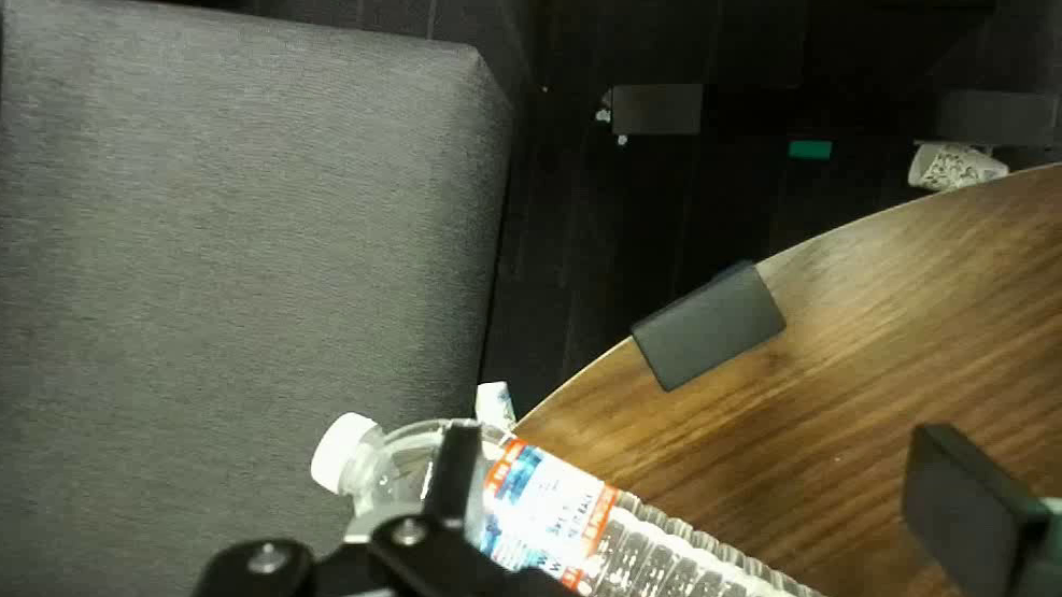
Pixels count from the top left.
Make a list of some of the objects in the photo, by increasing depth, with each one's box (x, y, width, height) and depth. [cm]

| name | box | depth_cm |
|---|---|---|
| white patterned paper cup | [908, 142, 101, 49] | 117.3 |
| small green object | [788, 140, 45, 21] | 120.9 |

